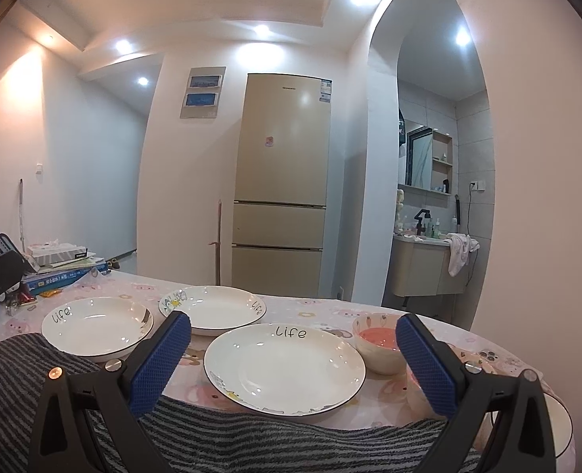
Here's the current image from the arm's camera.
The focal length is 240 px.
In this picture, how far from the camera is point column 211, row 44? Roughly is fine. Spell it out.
one hundred sixty-one centimetres

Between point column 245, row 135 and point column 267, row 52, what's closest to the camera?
point column 245, row 135

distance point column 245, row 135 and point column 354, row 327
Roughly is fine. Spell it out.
one hundred twenty-four centimetres

